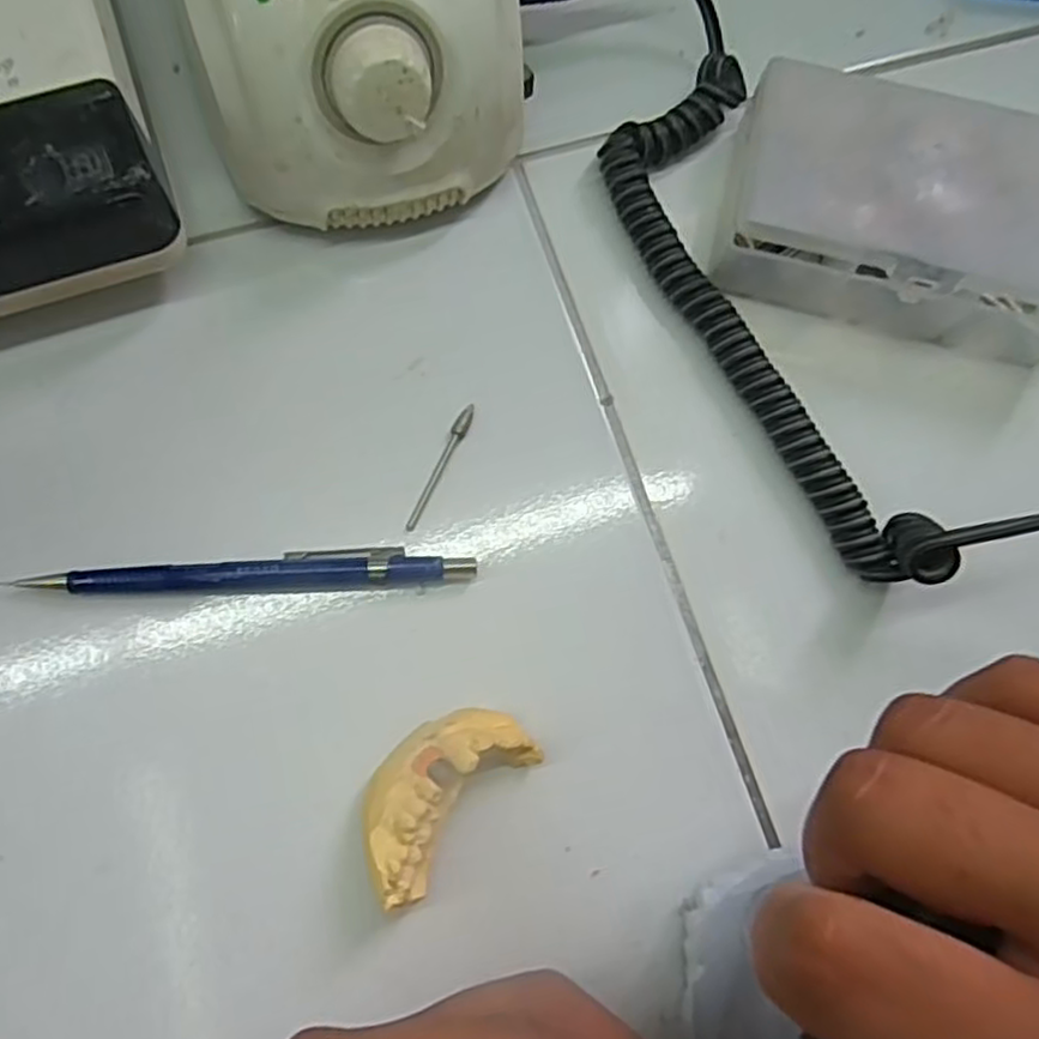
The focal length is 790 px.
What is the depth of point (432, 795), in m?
0.207
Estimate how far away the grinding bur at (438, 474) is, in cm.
25.3
